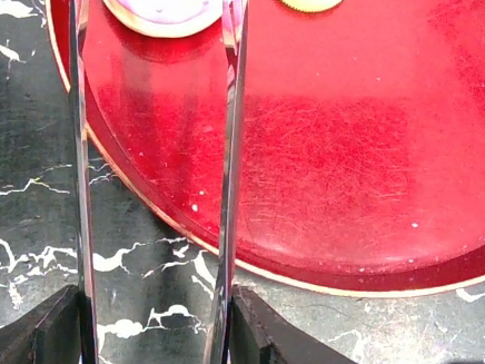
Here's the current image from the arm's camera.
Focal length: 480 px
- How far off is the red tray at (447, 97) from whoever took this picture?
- Around 24.2 centimeters
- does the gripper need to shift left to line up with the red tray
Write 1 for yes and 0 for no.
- 0
